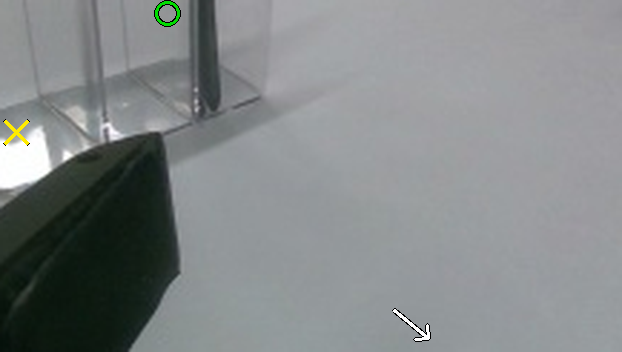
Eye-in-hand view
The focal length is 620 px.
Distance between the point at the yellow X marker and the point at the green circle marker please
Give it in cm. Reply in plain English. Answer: Around 6.8 centimetres.
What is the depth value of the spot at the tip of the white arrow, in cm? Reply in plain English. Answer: Estimated at 20.7 centimetres.
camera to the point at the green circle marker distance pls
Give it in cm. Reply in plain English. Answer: I'd estimate 24.7 centimetres.
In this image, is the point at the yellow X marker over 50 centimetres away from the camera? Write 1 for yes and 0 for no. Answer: 0
